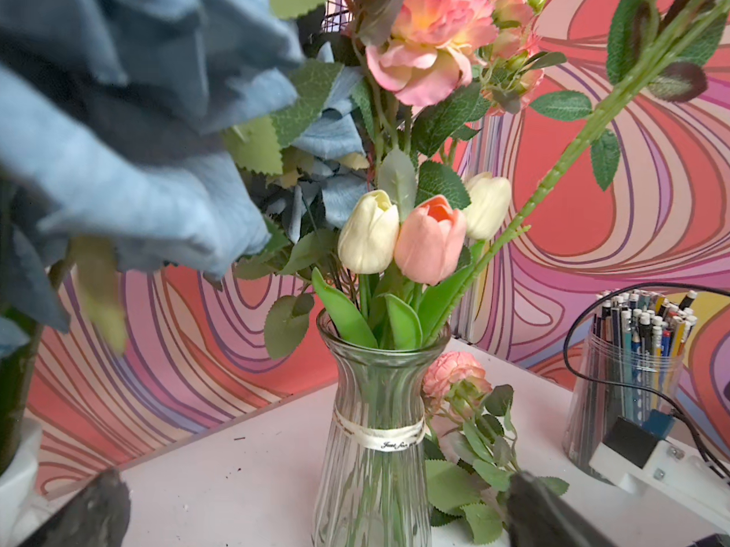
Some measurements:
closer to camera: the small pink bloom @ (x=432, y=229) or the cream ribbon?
The small pink bloom.
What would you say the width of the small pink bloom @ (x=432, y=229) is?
31 mm.
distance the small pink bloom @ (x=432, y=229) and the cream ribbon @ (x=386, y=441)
160 mm.
